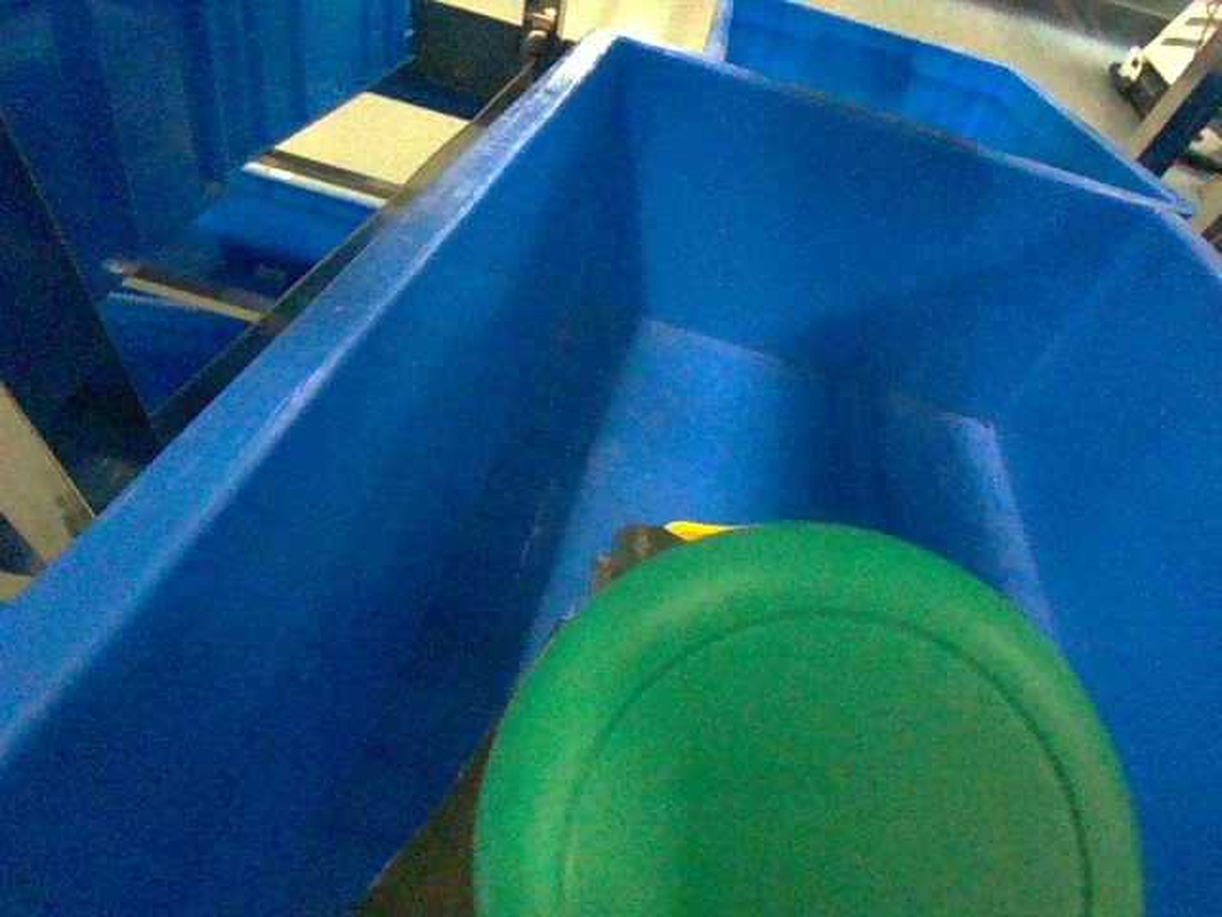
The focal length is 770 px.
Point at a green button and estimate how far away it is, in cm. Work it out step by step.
Pixel: (814, 734)
Endpoints: (503, 720), (1098, 720)
Size in pixels = 1098 − 503 = 595 px
Real size ≈ 5.7 cm
Distance = focal length × real size / size in pixels = 770 × 5.7 / 595 = 7.4 cm
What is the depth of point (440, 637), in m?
0.323
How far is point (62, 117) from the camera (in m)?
0.344
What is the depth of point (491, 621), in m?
0.335
